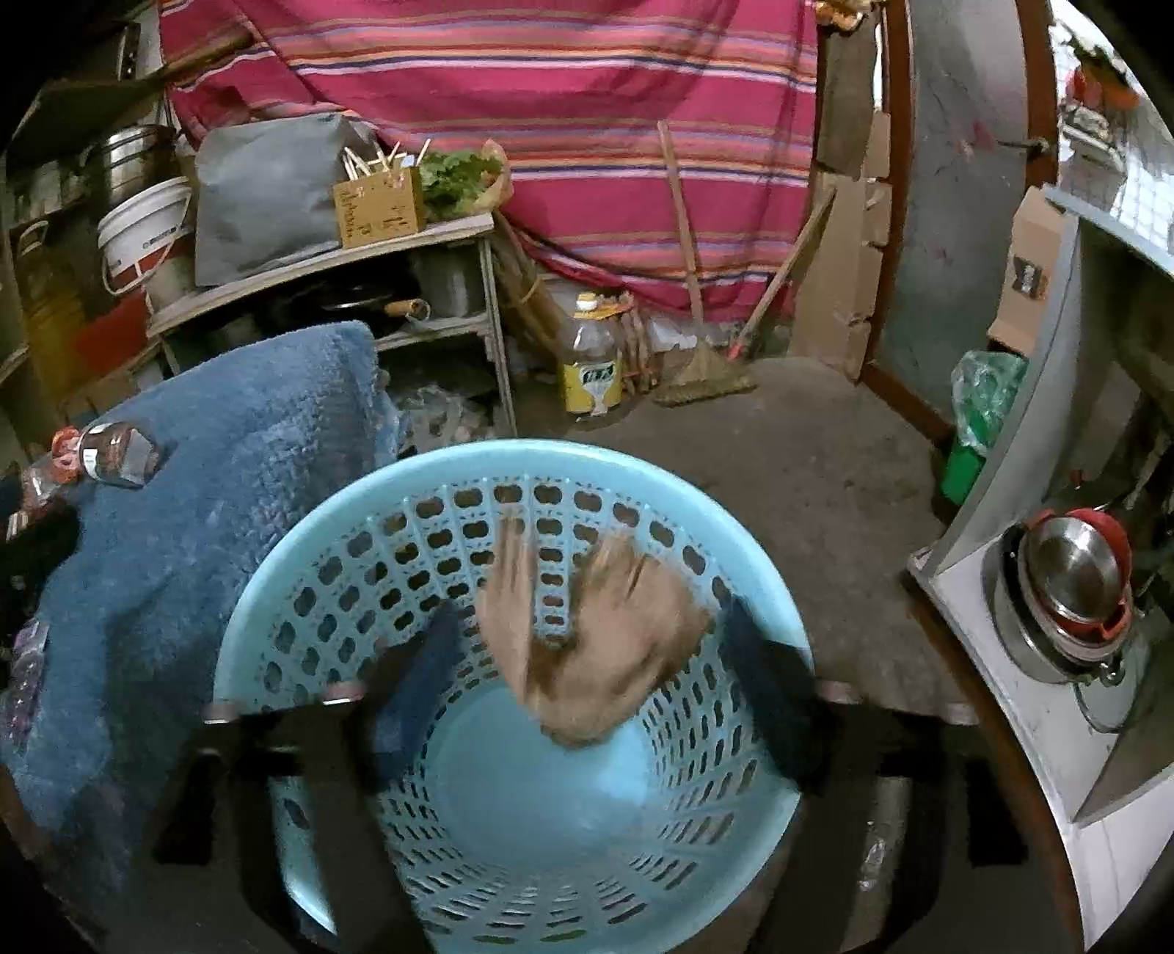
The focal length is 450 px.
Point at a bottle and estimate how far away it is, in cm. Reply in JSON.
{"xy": [588, 346], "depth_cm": 105.5}
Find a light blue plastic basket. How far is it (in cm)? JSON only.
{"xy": [401, 538], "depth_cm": 24.6}
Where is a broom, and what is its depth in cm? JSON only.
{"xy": [706, 376], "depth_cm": 126.3}
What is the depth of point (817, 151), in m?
1.01
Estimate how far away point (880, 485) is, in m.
0.97
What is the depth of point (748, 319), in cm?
134.2
